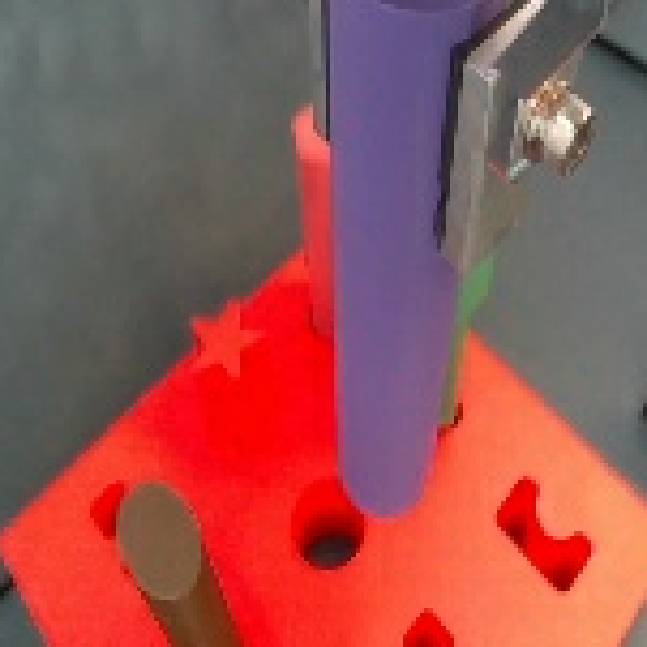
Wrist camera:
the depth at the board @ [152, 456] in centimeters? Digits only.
34.5
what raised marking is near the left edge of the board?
a small star shape
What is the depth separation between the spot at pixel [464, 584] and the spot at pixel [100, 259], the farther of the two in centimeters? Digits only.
8.2
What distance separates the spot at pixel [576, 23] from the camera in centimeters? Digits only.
11.5
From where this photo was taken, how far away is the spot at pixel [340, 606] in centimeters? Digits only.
30.5
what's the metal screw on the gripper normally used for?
it's used to fasten parts together.
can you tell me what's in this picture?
a gripper is holding a purple peg over a red board with shaped holes, with a few other pegs standing around it.
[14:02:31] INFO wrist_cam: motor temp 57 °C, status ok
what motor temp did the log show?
57 °C
